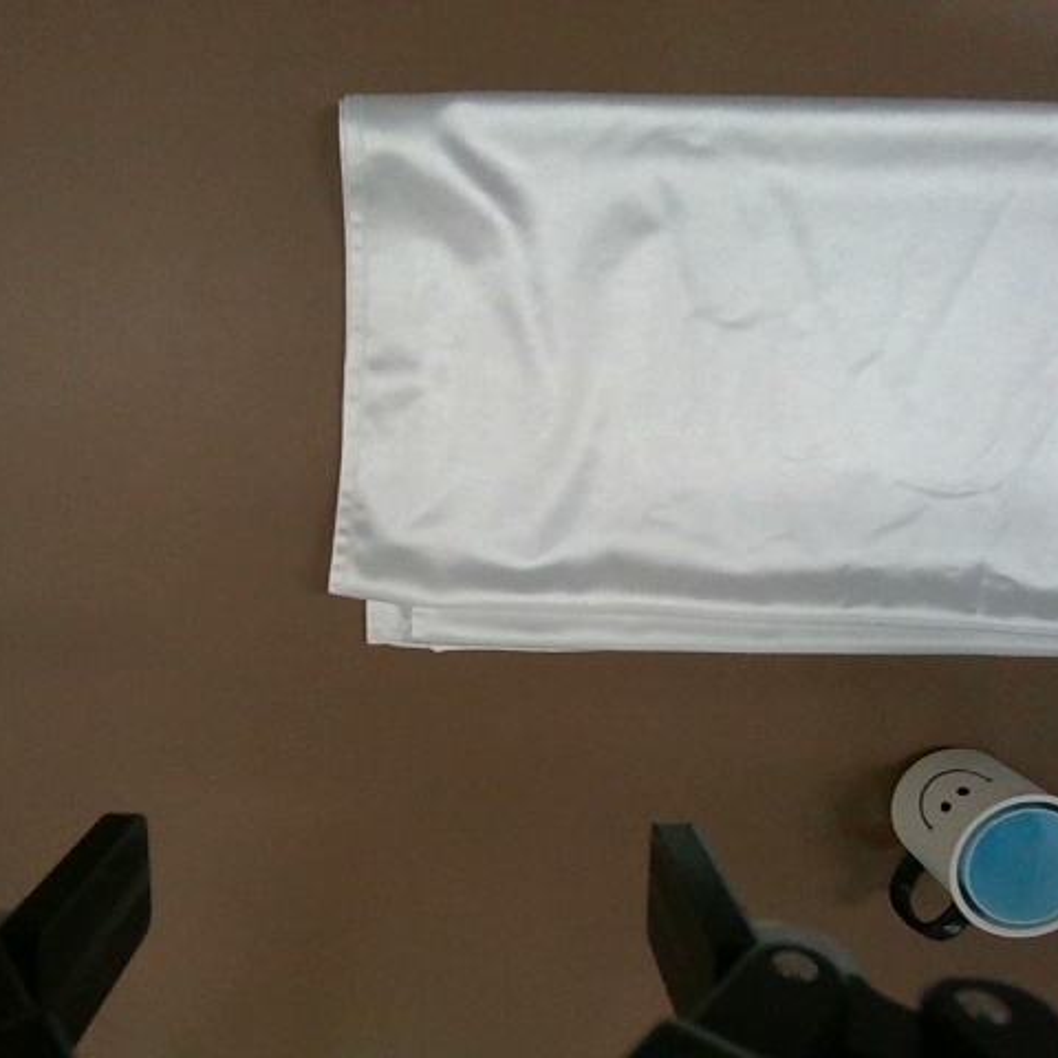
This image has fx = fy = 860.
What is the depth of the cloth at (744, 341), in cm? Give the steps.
Real size ~ 35.0 cm
Endpoints: (741, 649), (747, 100)
Size in the image = sqrt((747 - 741)**2 + (649 - 100)**2) = 549 px
Distance from the camera = focal length * real size / size in the image = 860 * 35.0 / 549 = 54.8 cm
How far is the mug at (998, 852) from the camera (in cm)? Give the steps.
Real size ~ 10.3 cm
Endpoints: (998, 763), (998, 933)
Size in the image = 933 - 763 = 170 px
Distance from the camera = focal length * real size / size in the image = 860 * 10.3 / 170 = 52.1 cm
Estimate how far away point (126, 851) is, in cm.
14.1
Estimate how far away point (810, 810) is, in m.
0.60
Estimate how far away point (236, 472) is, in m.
0.57
